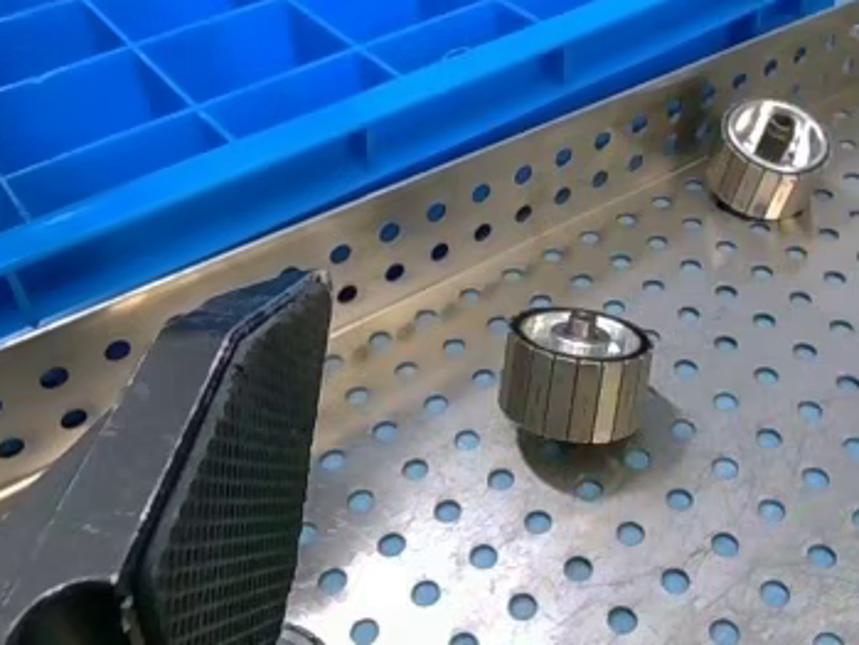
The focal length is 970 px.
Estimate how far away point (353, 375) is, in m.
0.255
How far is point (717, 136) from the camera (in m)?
0.328
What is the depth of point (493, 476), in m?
0.229
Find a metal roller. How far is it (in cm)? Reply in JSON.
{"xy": [577, 365], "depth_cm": 21.4}
